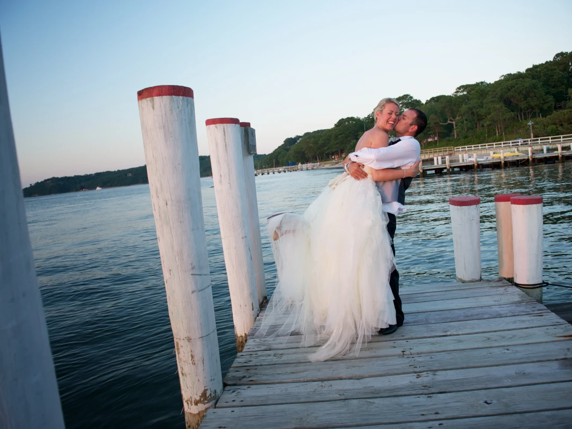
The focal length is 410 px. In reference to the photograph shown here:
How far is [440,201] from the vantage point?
2147 cm

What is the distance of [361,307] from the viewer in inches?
125

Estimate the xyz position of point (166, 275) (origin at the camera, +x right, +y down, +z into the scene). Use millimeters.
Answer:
(-720, 366, 2507)

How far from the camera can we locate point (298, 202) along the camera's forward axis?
29895 millimetres

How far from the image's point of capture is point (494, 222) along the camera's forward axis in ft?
46.7

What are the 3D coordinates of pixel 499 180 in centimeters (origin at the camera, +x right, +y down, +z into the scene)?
(1433, -225, 2760)

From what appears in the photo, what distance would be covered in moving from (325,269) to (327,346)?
0.59 metres

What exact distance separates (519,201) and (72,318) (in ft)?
27.5

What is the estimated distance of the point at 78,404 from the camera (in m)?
4.99

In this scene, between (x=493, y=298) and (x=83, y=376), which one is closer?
(x=493, y=298)

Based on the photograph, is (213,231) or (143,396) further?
(213,231)

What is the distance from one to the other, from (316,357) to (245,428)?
2.81 ft

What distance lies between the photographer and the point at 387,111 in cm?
337

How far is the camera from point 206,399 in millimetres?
2600

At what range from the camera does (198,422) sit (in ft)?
8.47

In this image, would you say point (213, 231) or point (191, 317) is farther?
point (213, 231)

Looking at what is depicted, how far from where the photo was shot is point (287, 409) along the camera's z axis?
7.91ft

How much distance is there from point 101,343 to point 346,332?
17.4 feet

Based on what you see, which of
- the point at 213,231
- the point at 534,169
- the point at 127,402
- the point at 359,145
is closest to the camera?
the point at 359,145

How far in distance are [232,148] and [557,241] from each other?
10483 mm

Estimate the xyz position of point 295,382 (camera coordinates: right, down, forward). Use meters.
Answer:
(0.06, 1.11, 2.72)

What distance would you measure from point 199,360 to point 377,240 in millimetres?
1547

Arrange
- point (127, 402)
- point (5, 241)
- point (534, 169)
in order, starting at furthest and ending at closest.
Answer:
point (534, 169), point (127, 402), point (5, 241)
